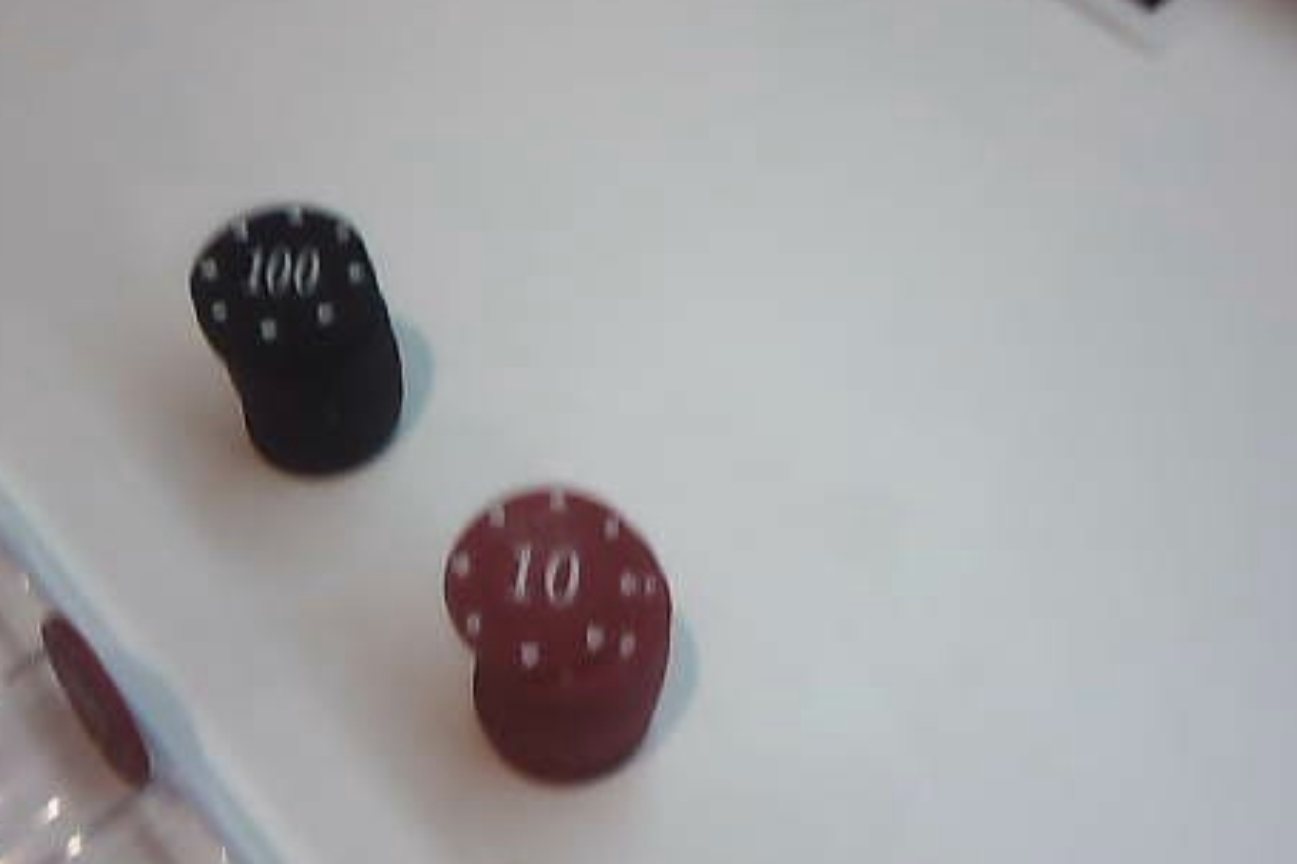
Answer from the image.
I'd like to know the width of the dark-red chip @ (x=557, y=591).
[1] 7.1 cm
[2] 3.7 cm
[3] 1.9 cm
2
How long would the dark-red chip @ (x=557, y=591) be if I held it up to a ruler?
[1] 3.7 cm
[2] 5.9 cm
2
